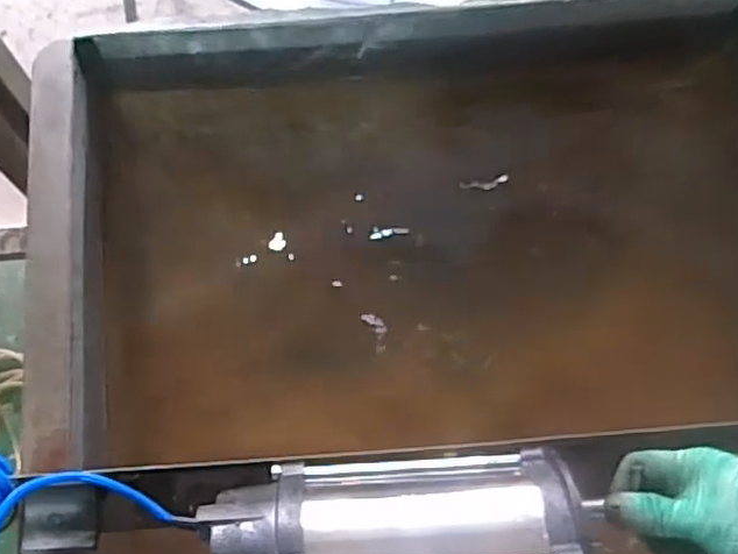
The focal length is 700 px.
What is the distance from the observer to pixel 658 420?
2.413 ft

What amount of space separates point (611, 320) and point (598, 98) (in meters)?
0.240

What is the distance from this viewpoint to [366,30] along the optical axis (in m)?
0.719

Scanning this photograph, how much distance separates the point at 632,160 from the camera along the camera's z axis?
0.792 metres

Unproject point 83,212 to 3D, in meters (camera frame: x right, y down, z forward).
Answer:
(-0.276, -0.061, 0.667)

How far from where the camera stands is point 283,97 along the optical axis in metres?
0.812

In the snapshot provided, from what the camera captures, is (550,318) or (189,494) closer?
(189,494)

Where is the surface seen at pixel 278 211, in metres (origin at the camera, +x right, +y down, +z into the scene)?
(-0.107, -0.074, 0.822)

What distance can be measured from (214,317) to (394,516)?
0.419 metres

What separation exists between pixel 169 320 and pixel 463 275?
1.136 feet

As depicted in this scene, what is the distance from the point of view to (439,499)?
469 millimetres

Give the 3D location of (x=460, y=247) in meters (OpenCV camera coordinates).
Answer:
(0.105, -0.032, 0.840)

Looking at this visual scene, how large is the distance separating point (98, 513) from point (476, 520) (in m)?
0.311

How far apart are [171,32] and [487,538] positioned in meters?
0.556

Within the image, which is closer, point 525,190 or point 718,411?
point 718,411

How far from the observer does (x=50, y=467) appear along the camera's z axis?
22.38 inches

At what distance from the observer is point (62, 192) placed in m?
0.646

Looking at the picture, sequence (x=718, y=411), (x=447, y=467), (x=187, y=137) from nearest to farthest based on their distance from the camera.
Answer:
(x=447, y=467), (x=718, y=411), (x=187, y=137)

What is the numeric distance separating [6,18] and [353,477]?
1537 millimetres

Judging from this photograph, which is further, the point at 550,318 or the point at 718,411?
the point at 550,318

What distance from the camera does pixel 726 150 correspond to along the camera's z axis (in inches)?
29.61

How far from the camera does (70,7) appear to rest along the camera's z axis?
158.3 centimetres

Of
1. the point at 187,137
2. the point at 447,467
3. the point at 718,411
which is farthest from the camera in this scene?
the point at 187,137
